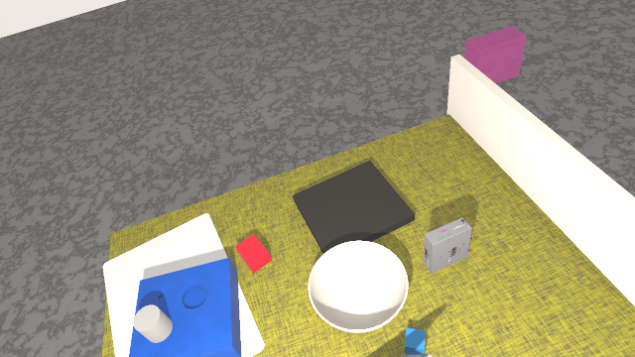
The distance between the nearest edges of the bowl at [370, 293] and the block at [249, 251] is 111 millimetres.
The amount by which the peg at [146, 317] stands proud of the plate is 47 millimetres.
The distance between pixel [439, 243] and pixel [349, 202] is 222 millimetres.
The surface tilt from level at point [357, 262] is 47 degrees.
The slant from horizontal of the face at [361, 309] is 0 degrees.
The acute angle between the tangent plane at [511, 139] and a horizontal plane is 90 degrees.
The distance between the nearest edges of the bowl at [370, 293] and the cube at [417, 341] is 23 millimetres.
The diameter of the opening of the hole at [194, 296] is 46 millimetres.
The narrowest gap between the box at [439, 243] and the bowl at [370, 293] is 49 millimetres.
